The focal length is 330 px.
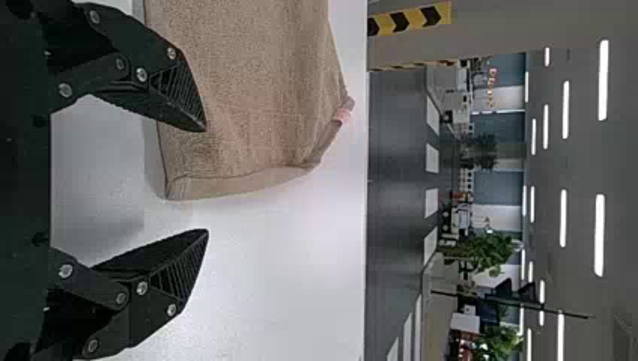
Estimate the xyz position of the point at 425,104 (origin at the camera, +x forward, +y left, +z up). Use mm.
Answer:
(6186, -1920, 1417)

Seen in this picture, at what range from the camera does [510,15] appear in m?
1.88

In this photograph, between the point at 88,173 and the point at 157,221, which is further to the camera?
the point at 157,221

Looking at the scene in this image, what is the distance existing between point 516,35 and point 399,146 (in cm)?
234.9

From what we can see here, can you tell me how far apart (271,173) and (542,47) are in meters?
2.76

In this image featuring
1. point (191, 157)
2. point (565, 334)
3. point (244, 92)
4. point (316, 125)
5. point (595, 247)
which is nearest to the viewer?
point (191, 157)

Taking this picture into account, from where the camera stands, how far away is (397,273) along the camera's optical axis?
440.8 centimetres

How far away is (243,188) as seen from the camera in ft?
0.79

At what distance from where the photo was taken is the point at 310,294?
0.38 m

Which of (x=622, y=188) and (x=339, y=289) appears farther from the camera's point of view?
(x=622, y=188)

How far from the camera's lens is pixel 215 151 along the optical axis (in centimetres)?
21.4

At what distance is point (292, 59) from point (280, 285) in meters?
0.22

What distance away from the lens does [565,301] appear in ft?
22.54

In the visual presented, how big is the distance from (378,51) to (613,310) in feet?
16.37

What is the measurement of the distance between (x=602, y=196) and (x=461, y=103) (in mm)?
3882

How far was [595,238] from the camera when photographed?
207.95 inches

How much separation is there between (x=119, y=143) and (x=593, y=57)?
765.4 cm

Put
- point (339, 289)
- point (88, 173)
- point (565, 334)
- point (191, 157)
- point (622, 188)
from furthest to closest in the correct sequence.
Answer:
point (565, 334), point (622, 188), point (339, 289), point (191, 157), point (88, 173)

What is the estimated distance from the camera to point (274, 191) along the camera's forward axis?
320 mm

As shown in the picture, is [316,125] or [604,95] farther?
[604,95]

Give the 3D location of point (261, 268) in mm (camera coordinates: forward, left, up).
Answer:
(301, 58, -82)

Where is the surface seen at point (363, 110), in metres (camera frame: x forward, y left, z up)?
(0.527, -0.064, 0.111)

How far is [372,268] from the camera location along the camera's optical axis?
3401mm
